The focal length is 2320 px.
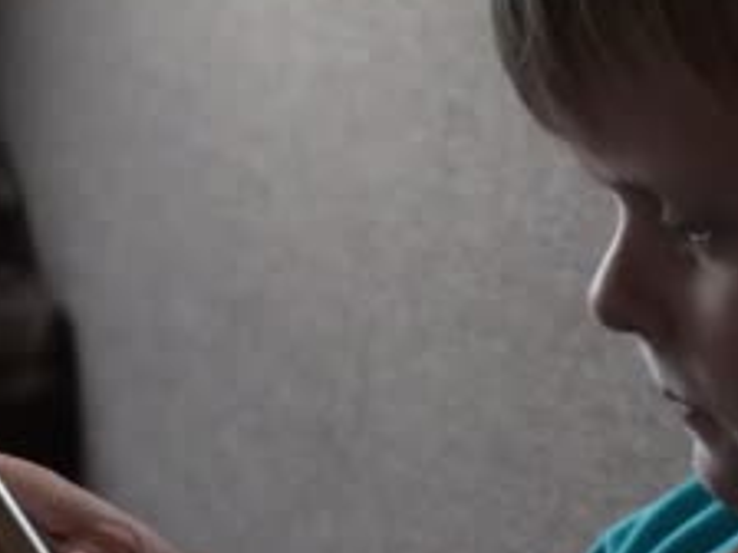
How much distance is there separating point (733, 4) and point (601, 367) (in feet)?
1.32

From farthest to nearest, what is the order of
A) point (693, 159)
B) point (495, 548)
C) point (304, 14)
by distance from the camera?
point (304, 14)
point (495, 548)
point (693, 159)

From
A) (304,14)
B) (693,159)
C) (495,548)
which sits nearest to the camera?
(693,159)

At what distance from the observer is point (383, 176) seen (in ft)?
3.88

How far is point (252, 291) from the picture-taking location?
1.37 meters

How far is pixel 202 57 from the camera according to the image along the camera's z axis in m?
1.49

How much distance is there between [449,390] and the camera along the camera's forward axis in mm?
1106

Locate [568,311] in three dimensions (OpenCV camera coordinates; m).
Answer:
(0.08, 0.01, 0.99)

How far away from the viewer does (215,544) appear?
4.69 feet

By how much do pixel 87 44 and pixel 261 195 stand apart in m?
0.47

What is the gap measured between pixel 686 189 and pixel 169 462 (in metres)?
0.96

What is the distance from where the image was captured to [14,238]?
1.95 metres

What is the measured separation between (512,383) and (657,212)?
434 millimetres

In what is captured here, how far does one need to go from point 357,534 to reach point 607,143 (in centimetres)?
64

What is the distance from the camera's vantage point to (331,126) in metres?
1.25

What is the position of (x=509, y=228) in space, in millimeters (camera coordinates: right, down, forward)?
(63, -21, 1044)

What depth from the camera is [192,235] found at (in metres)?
1.48

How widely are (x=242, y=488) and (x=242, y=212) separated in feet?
0.55

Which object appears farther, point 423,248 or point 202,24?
point 202,24

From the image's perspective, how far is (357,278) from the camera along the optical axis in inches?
47.9

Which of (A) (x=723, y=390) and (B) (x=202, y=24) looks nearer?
(A) (x=723, y=390)

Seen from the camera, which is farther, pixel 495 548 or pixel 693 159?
pixel 495 548

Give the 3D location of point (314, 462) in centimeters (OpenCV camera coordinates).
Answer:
(-3, 10, 127)
